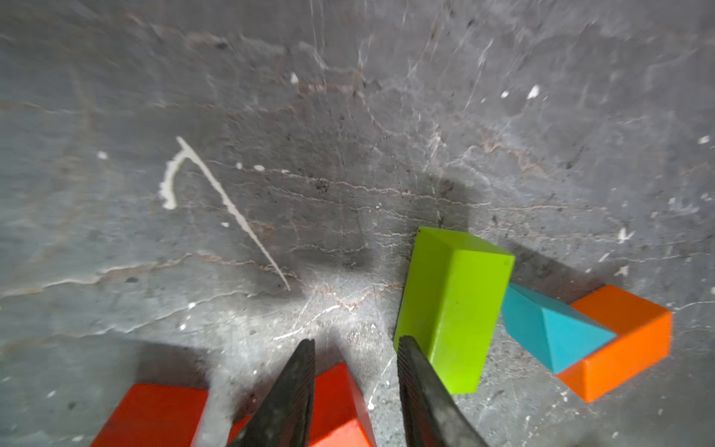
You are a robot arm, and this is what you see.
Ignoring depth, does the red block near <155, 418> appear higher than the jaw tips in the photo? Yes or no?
No.

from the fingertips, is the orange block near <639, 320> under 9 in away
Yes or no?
Yes.

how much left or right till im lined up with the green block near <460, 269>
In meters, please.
right: 0.039

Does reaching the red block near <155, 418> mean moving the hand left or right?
left

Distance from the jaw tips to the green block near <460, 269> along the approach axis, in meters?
0.013

